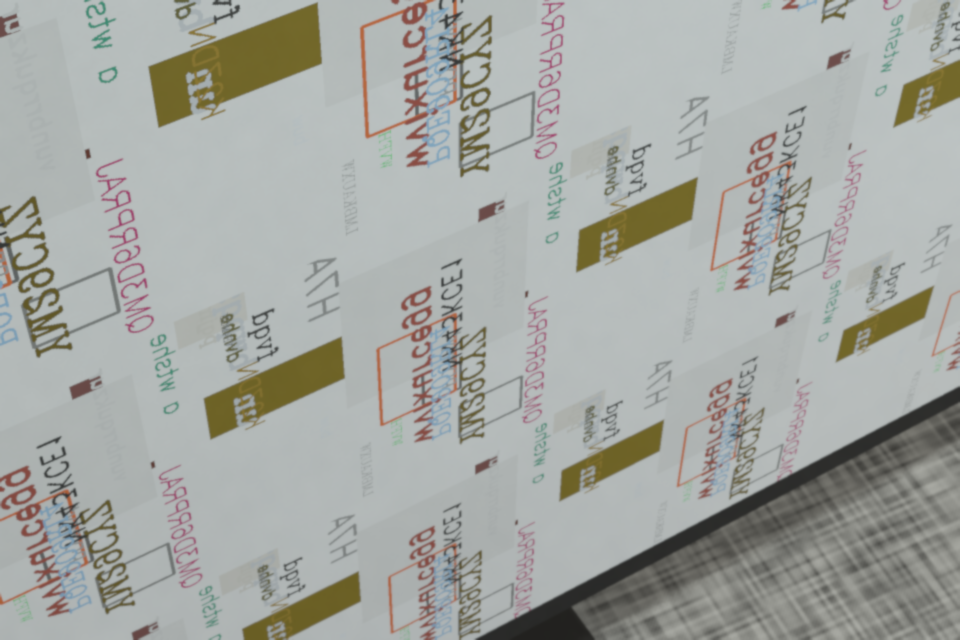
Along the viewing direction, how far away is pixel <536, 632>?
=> about 64.9 cm
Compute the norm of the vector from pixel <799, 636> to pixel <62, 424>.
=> about 36.8 cm
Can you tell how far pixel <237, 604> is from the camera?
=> about 43.5 cm
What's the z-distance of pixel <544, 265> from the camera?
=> about 40.7 cm
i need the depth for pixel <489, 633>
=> about 51.4 cm
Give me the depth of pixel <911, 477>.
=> about 70.4 cm
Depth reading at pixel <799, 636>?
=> about 66.1 cm
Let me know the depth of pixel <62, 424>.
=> about 35.8 cm
